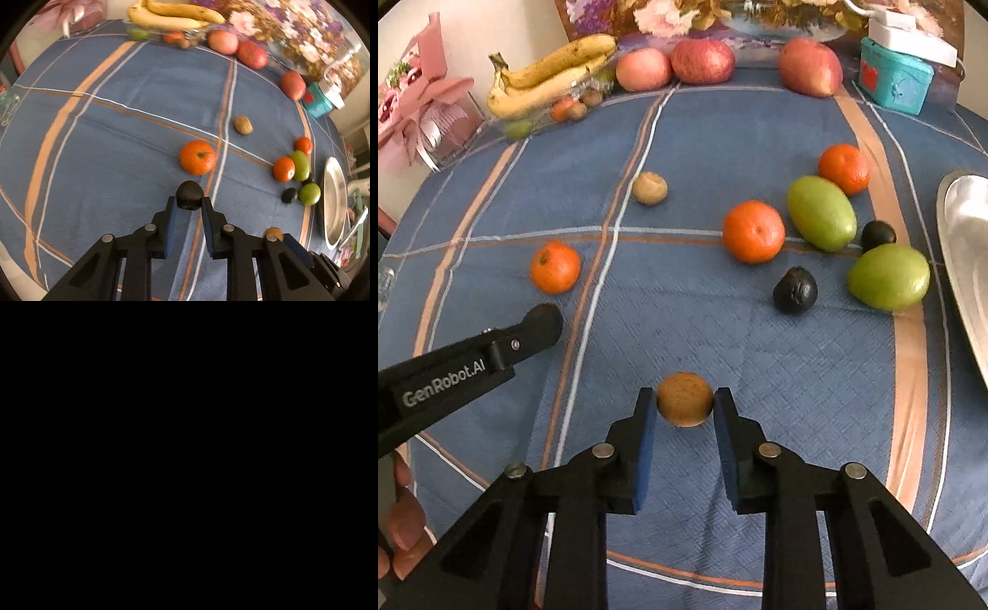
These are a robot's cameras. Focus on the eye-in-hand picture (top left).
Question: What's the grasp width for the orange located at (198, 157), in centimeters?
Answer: roughly 3.8 cm

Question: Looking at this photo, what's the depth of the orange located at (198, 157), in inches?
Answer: roughly 5.5 in

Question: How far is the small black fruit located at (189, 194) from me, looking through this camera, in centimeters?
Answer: roughly 12.9 cm

